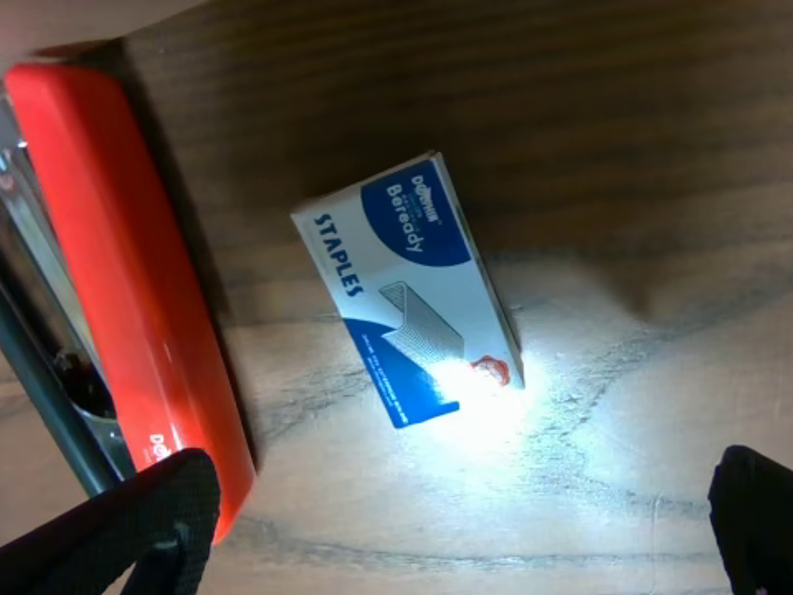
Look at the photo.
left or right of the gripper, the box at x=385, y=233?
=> left
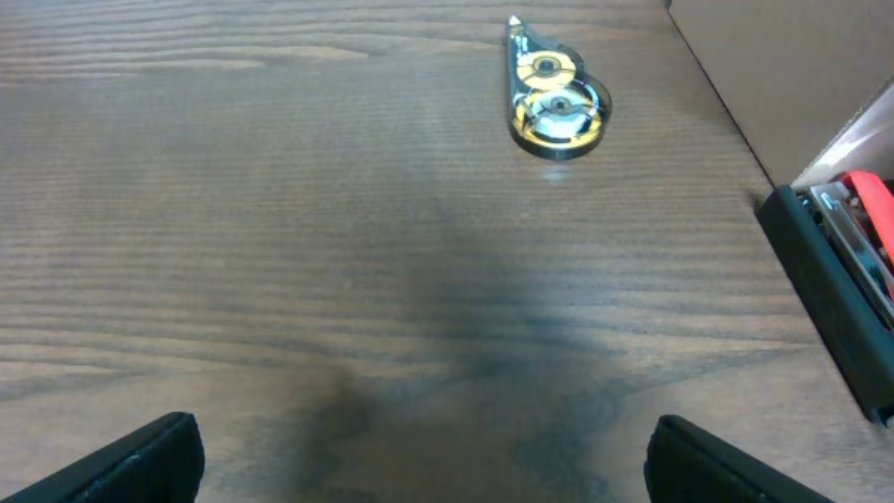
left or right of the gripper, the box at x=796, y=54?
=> right
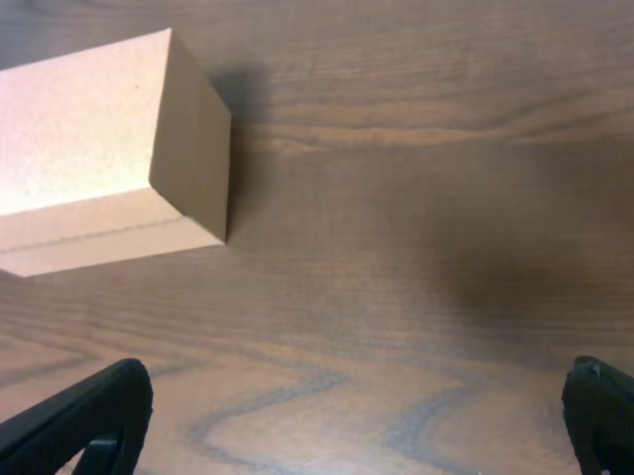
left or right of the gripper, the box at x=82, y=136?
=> left
